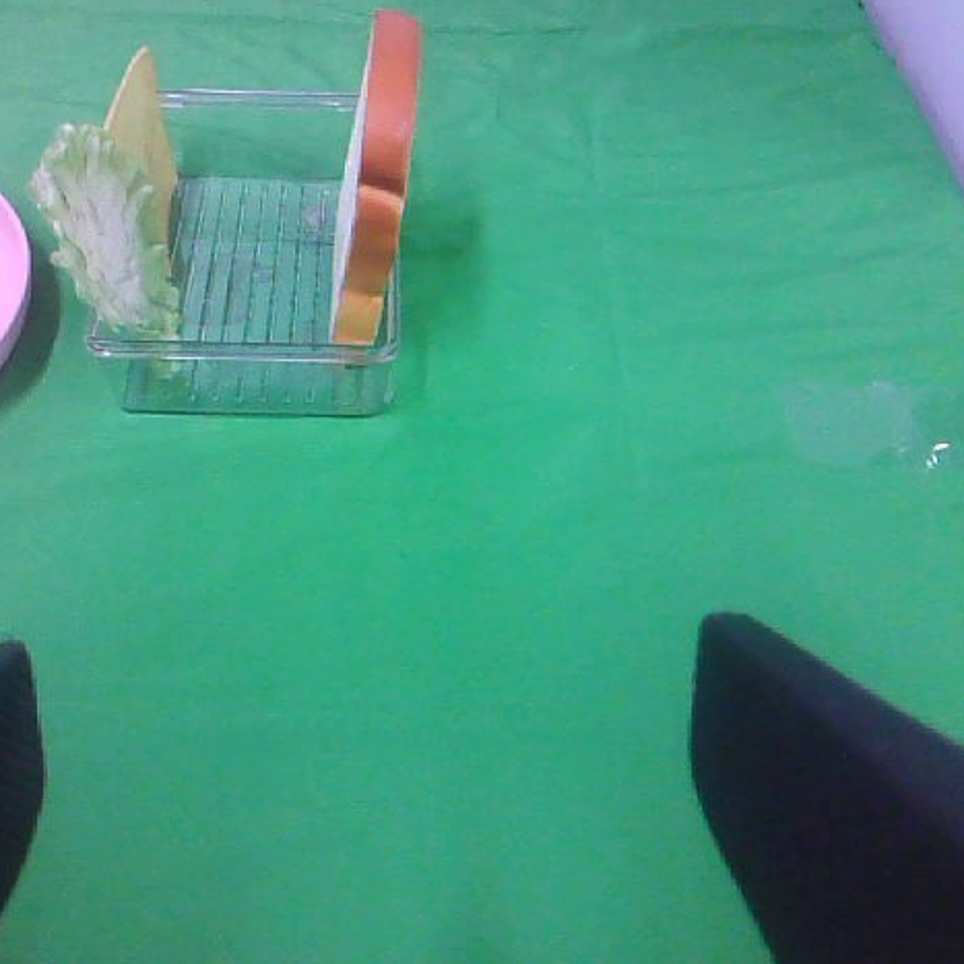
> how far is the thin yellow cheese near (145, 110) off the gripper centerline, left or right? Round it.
Left: 0.09 metres
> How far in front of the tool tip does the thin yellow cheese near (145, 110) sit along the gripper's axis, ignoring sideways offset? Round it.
0.44 metres
